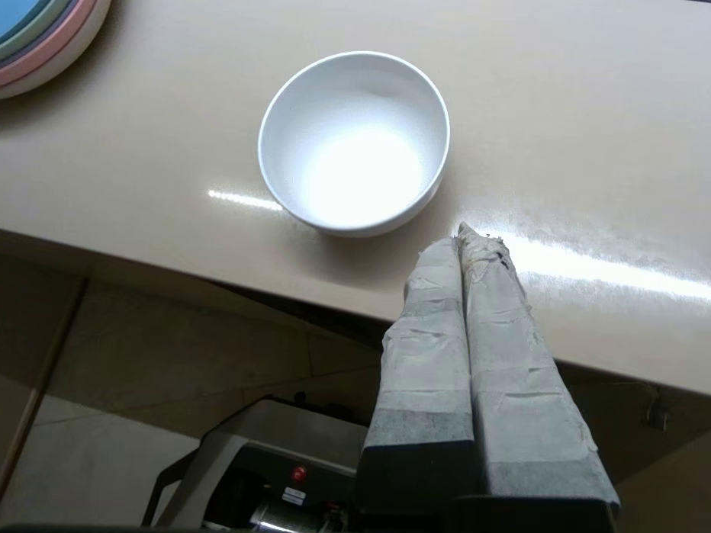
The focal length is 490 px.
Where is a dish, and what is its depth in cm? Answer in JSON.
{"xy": [355, 132], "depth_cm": 33.5}
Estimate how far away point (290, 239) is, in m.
0.35
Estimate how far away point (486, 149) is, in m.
0.35
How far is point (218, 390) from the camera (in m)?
1.34
